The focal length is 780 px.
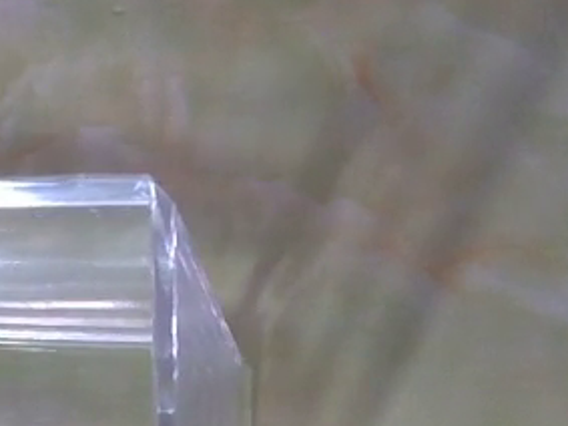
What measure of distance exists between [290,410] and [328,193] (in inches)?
1.49

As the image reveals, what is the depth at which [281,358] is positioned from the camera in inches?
5.34

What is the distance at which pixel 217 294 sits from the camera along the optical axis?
0.450ft

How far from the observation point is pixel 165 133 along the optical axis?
14.2 cm

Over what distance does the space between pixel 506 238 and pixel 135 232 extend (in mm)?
61

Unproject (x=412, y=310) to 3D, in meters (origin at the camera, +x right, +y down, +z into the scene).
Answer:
(0.021, 0.016, 0.134)

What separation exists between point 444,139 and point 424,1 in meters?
0.024

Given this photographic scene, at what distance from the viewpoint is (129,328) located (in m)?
0.138

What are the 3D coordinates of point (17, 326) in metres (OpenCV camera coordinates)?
(-0.050, 0.021, 0.141)

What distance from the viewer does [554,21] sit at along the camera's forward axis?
0.136 m

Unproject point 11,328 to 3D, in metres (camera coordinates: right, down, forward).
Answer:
(-0.052, 0.022, 0.142)

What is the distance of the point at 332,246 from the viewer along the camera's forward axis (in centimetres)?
13.7

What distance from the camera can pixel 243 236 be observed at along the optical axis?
0.455ft

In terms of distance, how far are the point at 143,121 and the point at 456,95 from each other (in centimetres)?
5.4

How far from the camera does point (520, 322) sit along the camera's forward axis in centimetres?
13.2

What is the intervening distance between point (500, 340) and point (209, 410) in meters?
0.049

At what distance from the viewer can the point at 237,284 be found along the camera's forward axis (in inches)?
5.43

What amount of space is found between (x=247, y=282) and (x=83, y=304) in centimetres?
3.0
